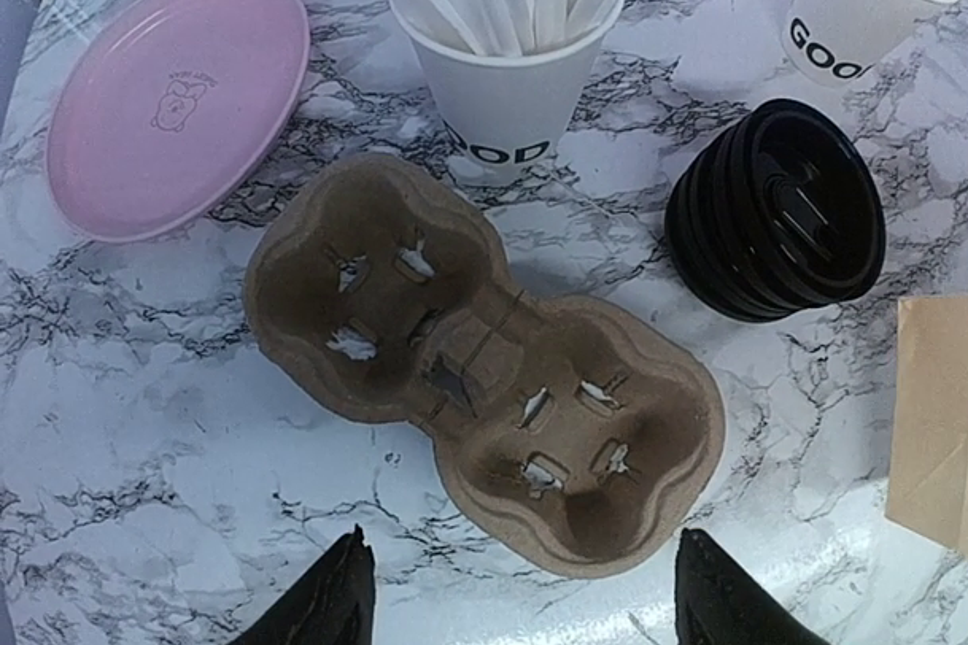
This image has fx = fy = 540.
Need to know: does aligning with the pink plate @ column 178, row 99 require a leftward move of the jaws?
yep
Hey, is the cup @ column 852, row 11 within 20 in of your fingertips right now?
yep
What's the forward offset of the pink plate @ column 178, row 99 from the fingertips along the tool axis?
about 242 mm
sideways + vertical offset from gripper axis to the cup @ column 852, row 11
right by 182 mm and up by 128 mm
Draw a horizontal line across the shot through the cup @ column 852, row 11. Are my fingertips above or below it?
below
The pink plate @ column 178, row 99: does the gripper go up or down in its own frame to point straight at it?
up
